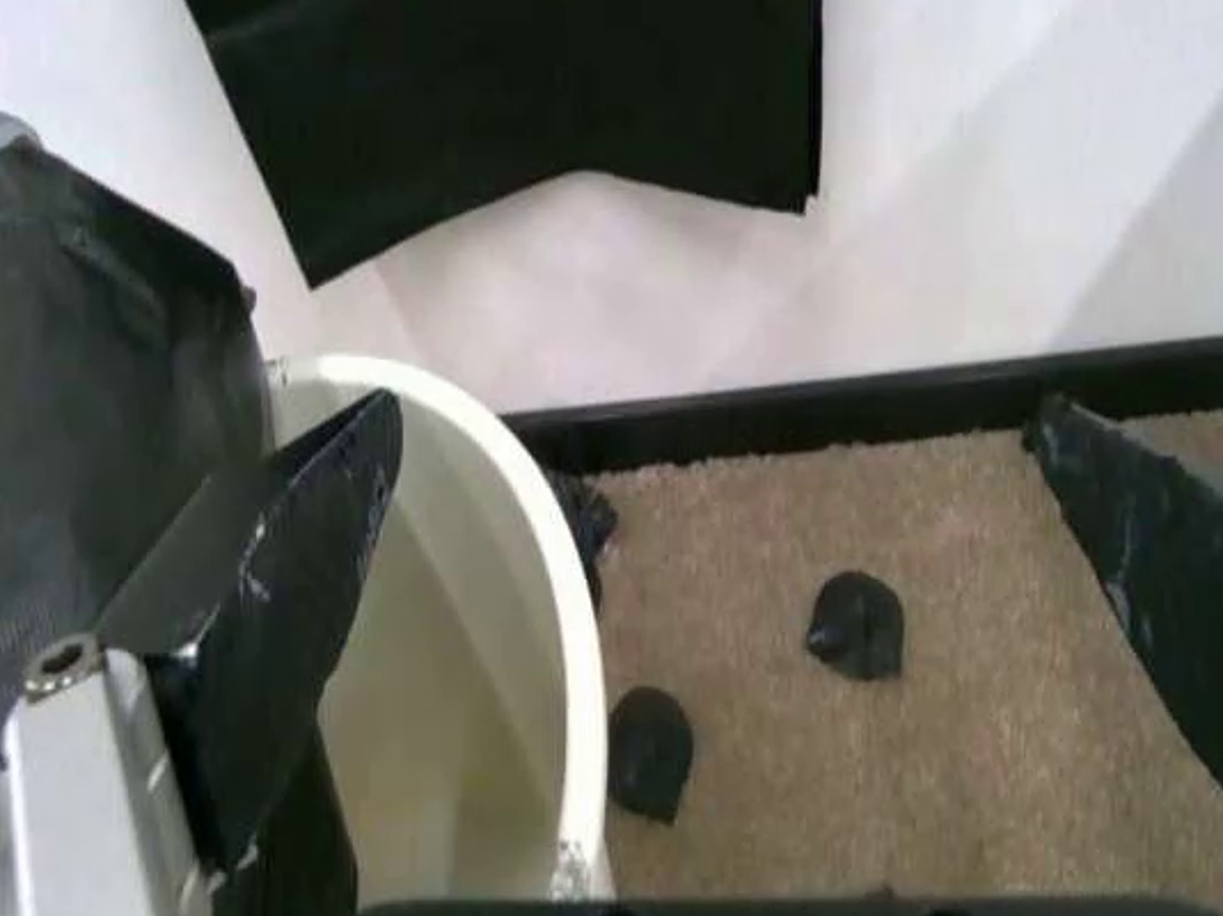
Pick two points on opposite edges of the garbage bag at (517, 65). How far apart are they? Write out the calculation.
Real size ≈ 29.4 cm
Opposite edges: (216, 65), (818, 65)
Apparent size = 818 − 216 = 602 px
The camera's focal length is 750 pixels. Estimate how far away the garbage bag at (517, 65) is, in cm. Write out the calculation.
Depth = focal length × real size ÷ apparent size = 750 × 29.4 ÷ 602 = 36.6 cm
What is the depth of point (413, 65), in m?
0.39
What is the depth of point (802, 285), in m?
0.51
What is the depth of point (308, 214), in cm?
41.0
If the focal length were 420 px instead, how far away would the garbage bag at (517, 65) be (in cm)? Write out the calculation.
Depth = focal length × real size ÷ apparent size = 420 × 29.4 ÷ 602 = 20.5 cm
